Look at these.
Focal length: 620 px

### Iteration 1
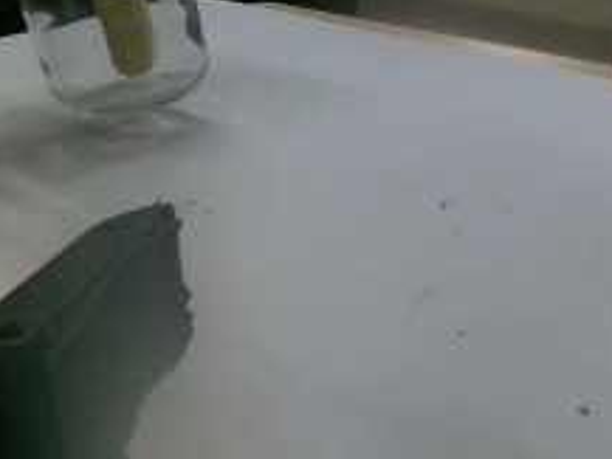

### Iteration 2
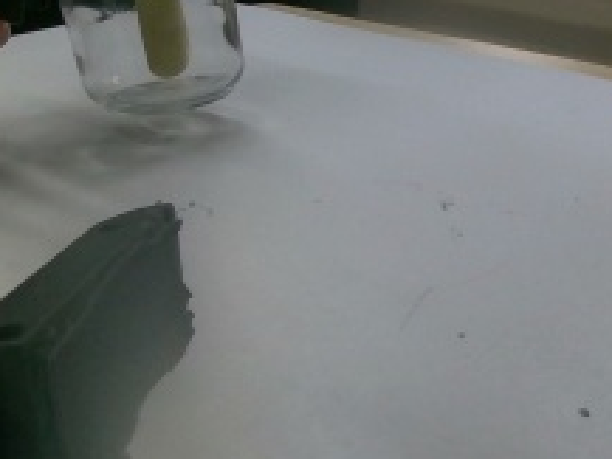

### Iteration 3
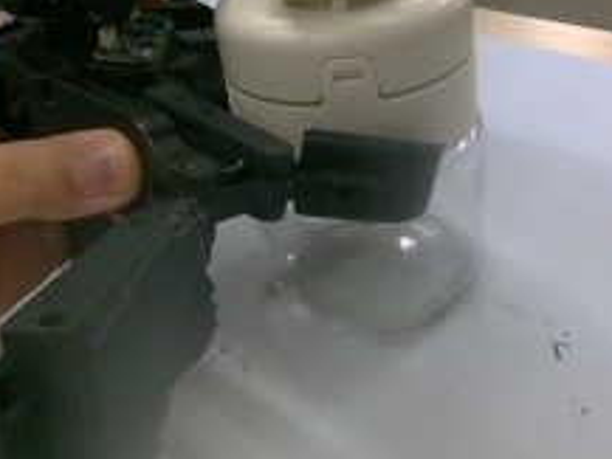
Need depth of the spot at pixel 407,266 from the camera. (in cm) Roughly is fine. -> 20 cm.
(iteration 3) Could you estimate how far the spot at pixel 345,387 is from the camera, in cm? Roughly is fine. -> 21 cm.
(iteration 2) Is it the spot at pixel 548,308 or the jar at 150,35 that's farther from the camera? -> The jar at 150,35.
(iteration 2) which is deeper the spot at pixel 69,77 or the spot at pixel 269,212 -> The spot at pixel 69,77.
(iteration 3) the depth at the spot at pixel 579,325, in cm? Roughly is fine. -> 21 cm.
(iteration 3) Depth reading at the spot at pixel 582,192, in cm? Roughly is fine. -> 26 cm.
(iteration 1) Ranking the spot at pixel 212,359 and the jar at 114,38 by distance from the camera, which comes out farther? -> The jar at 114,38.
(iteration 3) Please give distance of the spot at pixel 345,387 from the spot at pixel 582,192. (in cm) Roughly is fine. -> 14 cm.
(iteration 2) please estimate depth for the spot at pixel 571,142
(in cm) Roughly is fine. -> 33 cm.
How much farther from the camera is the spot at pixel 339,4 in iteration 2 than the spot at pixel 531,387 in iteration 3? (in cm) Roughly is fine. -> 123 cm.
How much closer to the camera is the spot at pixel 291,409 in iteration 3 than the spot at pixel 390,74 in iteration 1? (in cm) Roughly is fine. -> 23 cm.
